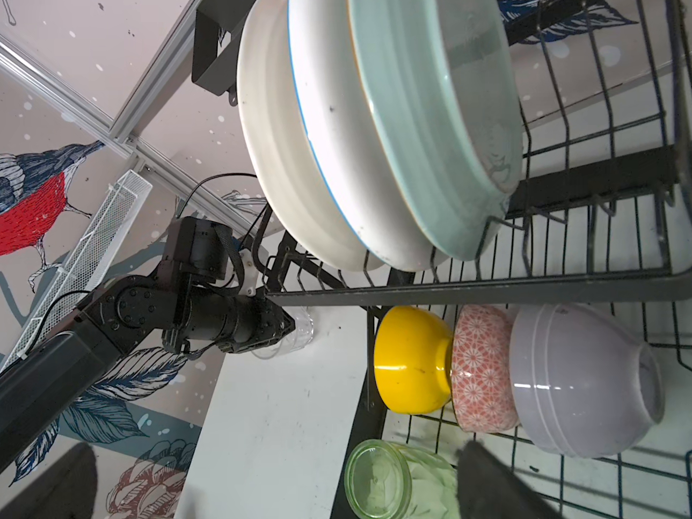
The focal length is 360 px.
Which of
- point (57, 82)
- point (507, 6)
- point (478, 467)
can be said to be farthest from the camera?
point (57, 82)

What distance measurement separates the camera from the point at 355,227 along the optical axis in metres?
0.18

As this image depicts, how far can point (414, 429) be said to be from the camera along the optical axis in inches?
17.67

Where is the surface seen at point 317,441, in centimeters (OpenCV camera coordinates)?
(-4.5, 24.4, 52.5)

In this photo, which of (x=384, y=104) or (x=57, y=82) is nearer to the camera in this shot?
(x=384, y=104)

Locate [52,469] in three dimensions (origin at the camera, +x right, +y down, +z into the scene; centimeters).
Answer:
(-6.5, 4.4, 7.1)

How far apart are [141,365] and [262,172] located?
67.3 cm

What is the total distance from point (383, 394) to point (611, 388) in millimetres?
181

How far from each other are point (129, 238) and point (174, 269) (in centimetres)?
46.4

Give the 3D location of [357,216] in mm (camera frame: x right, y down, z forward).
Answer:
(4, -20, 177)

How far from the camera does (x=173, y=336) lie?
0.36m

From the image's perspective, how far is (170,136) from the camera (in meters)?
0.72

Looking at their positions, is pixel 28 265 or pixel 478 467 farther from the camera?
pixel 28 265

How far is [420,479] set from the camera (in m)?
0.33

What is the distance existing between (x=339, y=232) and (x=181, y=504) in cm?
67.2

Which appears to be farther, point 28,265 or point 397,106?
point 28,265

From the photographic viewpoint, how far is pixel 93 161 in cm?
68.0

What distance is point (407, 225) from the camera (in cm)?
18.9

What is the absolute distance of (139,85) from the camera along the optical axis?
1.888 feet

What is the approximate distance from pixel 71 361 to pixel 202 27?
418 millimetres

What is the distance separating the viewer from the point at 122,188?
0.65 metres

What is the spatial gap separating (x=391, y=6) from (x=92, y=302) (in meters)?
0.32

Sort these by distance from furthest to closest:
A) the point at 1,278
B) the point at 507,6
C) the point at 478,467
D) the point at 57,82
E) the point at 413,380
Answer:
1. the point at 57,82
2. the point at 1,278
3. the point at 507,6
4. the point at 413,380
5. the point at 478,467
